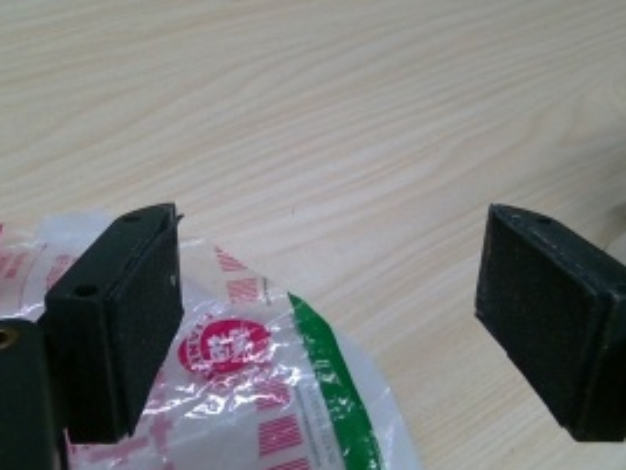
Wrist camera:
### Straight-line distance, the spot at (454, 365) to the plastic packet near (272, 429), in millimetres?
92

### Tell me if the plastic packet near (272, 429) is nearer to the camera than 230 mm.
yes

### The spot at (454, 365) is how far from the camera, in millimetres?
212

